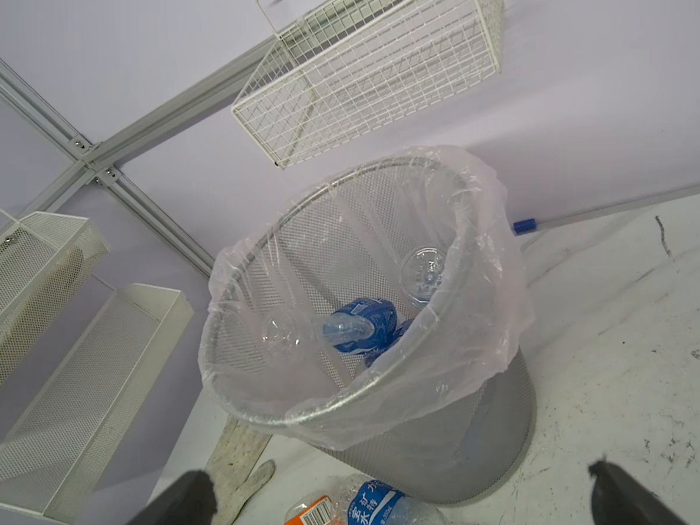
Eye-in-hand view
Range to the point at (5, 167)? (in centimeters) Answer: 70.3 centimeters
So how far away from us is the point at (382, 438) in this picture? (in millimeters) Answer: 293 millimeters
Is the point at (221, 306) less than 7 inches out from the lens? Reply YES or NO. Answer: NO
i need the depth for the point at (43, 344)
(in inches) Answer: 26.9 inches
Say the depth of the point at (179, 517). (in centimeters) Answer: 8.7 centimeters
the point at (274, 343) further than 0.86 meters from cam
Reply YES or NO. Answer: NO
